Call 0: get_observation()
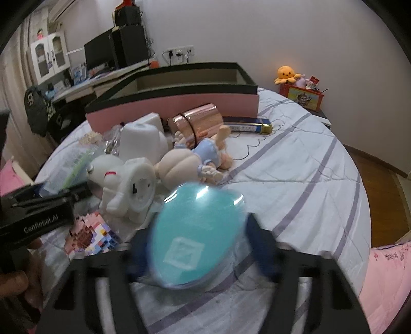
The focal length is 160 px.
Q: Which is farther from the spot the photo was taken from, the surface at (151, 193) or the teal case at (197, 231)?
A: surface at (151, 193)
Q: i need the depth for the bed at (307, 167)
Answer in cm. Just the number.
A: 14.9
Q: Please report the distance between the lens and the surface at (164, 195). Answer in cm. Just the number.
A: 14.1
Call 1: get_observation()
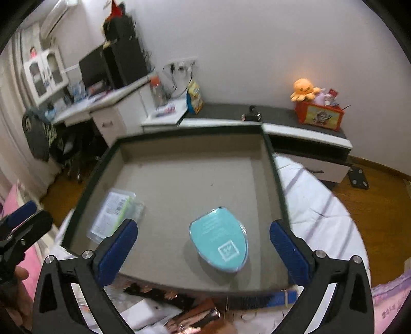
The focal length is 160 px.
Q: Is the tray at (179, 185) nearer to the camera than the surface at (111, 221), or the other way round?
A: surface at (111, 221)
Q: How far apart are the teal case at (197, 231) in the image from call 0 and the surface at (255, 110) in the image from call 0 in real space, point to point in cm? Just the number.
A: 18.0
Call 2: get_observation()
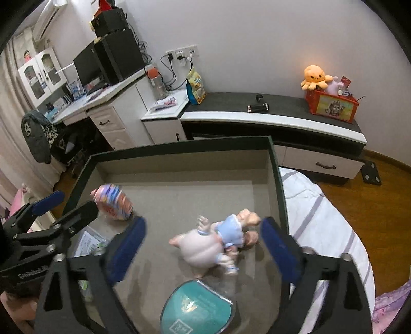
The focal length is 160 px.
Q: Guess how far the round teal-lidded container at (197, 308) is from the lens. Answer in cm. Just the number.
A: 9.1
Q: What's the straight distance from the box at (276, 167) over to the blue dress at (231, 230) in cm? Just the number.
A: 7.3
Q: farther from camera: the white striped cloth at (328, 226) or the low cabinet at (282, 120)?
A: low cabinet
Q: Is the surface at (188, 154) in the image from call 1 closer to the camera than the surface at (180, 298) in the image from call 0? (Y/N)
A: N.
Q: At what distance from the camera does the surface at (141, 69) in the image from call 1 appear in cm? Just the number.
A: 95.9
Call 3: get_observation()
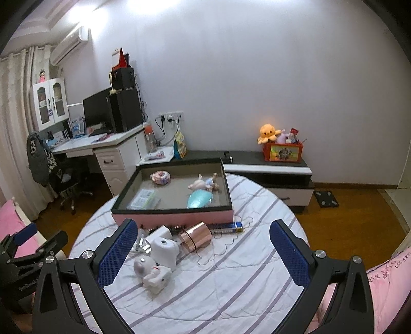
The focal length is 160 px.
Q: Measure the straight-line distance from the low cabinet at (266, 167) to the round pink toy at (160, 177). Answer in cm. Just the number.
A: 92.3
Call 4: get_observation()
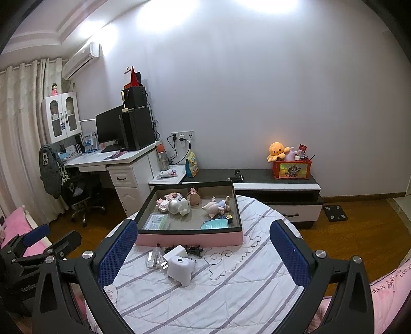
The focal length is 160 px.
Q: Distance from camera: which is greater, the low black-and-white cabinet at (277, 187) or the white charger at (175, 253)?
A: low black-and-white cabinet
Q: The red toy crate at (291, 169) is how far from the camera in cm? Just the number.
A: 116.8
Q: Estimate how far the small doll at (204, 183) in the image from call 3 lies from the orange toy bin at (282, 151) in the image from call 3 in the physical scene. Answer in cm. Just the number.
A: 101.1
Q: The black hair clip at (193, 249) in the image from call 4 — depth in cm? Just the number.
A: 34.7
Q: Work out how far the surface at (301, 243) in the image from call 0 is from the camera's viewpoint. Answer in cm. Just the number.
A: 9.7
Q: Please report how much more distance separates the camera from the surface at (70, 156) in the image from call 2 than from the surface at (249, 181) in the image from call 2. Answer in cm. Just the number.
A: 103.1
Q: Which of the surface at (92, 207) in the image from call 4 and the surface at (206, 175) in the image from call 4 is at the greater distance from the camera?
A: surface at (92, 207) in the image from call 4
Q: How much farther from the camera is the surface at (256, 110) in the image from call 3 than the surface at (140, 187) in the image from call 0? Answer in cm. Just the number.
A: 112.3
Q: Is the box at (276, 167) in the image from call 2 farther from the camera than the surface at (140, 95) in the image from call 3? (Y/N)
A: N.
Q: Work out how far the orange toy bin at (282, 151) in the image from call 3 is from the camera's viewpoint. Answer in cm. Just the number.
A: 116.7
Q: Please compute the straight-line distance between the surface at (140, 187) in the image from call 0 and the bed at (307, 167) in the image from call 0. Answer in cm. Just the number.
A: 17.0
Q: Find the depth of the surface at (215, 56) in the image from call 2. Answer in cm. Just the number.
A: 83.1
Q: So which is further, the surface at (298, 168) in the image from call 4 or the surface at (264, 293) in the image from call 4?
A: surface at (298, 168) in the image from call 4
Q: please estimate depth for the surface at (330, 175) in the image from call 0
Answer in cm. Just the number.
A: 13.8
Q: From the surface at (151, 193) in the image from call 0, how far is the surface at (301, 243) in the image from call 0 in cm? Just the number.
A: 13.1
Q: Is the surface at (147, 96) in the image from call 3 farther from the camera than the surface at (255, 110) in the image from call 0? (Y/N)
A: Y.
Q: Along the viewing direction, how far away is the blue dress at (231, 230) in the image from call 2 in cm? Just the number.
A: 13.4
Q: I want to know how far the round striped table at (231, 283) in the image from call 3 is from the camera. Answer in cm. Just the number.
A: 22.1
